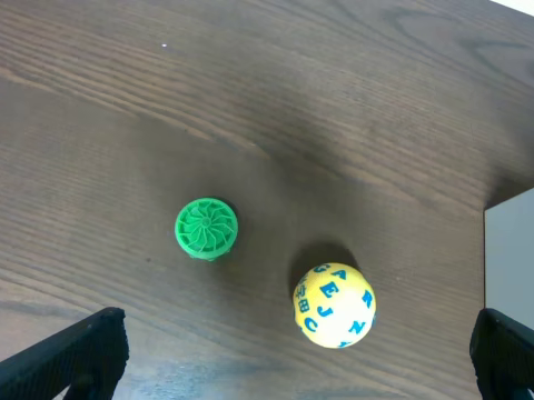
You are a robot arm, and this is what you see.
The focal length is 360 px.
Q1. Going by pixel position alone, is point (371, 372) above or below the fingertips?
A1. In the image, point (371, 372) is below the fingertips.

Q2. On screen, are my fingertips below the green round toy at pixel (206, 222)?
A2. Yes.

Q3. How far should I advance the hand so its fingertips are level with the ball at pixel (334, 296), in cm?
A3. 13.6 cm along the approach axis.

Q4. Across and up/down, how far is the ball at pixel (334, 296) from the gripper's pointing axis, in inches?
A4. It's 1.2 in right and 4.2 in down.

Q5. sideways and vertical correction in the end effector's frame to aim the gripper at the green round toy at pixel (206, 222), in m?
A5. It's 0.074 m left and 0.078 m down.

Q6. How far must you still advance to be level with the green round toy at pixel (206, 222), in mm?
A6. 194 mm or so.

